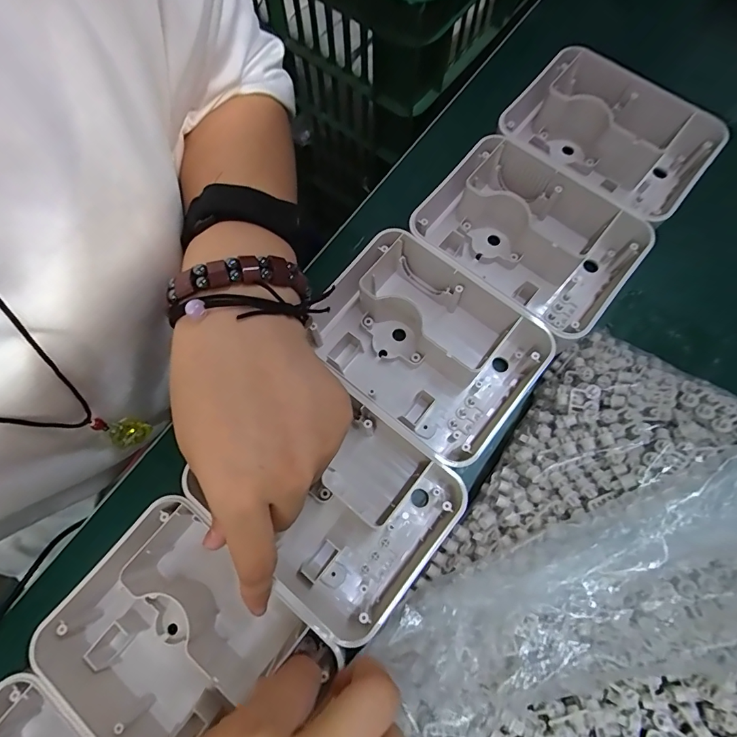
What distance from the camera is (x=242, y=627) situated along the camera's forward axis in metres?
0.231

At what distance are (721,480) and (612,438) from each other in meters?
0.044

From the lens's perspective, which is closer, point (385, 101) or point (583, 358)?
point (583, 358)

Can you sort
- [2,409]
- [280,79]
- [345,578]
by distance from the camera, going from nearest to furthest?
1. [2,409]
2. [345,578]
3. [280,79]

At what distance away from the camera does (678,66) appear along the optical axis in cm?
52.0

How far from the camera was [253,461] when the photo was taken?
0.551 feet

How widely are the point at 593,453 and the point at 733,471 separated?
0.174ft

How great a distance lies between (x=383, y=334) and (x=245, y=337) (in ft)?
0.412

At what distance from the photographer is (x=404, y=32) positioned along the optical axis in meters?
0.301

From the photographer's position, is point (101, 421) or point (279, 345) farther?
point (101, 421)

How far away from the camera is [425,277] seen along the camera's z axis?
0.925ft

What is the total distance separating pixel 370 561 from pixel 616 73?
36.4cm

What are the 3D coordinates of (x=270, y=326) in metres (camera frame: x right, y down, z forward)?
(-0.042, -0.018, 0.181)

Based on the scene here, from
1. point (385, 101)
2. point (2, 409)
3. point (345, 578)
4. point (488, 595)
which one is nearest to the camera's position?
point (2, 409)

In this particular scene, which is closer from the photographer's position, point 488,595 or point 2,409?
point 2,409

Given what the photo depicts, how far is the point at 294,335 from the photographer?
19.2cm

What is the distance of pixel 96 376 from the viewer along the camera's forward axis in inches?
7.56

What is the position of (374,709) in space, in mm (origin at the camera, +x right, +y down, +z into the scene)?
(2, 123, 153)

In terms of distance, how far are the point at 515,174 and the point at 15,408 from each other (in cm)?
30.9

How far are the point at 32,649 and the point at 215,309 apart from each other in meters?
0.188

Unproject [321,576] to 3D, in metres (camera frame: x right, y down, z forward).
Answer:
(-0.027, 0.117, 0.238)

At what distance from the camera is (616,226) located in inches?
10.81

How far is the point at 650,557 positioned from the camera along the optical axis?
16.5 centimetres
